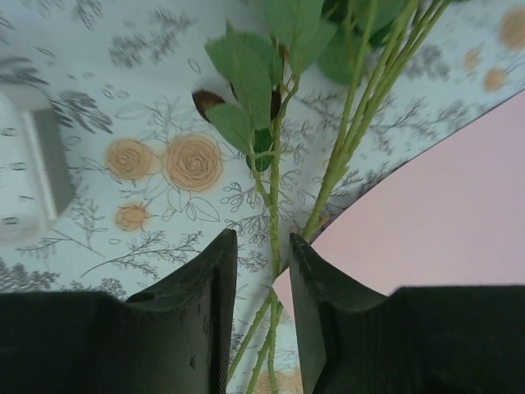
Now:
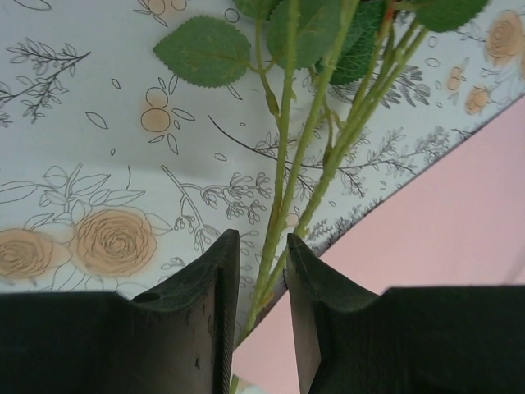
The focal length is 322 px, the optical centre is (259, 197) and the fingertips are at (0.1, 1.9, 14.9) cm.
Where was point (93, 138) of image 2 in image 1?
[190, 78]
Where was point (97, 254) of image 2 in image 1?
[179, 169]
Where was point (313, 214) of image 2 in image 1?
[347, 164]
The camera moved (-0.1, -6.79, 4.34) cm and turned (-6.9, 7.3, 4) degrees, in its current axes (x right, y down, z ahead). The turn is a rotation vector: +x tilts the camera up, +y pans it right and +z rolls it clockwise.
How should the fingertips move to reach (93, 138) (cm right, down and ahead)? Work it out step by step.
Same point in image 1: (190, 78)
Lens distortion: small
Without the rotation = (190, 78) rotated by (6.9, -7.3, -4) degrees = (130, 33)
Shift in y = 33 - 138 = -105 px
Pixels from centre = 33 - 197 = -164 px
Depth = (focal length × move down - pixels from centre × move ahead) / shift = (322 × (-6.79) - (-164) × 4.34) / (-105) = (-2186.38 - (-711.76)) / (-105) = -1474.62 / (-105) = 14.0 cm
Right of the camera = (x - centre x) × depth / focal length = (93 - 259) × 14.0 / 322 = -7.2 cm
Down from the camera = (y - centre y) × depth / focal length = (138 - 197) × 14.0 / 322 = -2.6 cm
Offset = (right, down, depth) - fingertips = (-7.2, -2.6, 14.0) - (0.1, 1.9, 14.9) = (-7.3, -4.5, -0.9) cm
Between the fingers? no
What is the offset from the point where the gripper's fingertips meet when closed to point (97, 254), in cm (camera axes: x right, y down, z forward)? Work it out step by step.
Same point in image 1: (179, 169)
Lens distortion: small
Without the rotation = (179, 169) rotated by (6.9, -7.3, -4) degrees = (129, 135)
Shift in y = 135 - 254 = -119 px
Pixels from centre = 135 - 197 = -62 px
Depth = (focal length × move down - pixels from centre × move ahead) / shift = (322 × (-6.79) - (-62) × 4.34) / (-119) = (-2186.38 - (-269.08)) / (-119) = -1917.3 / (-119) = 16.1 cm
Right of the camera = (x - centre x) × depth / focal length = (97 - 259) × 16.1 / 322 = -8.1 cm
Down from the camera = (y - centre y) × depth / focal length = (254 - 197) × 16.1 / 322 = 2.9 cm
Offset = (right, down, depth) - fingertips = (-8.1, 2.9, 16.1) - (0.1, 1.9, 14.9) = (-8.2, 1.0, 1.2) cm
Between the fingers? no
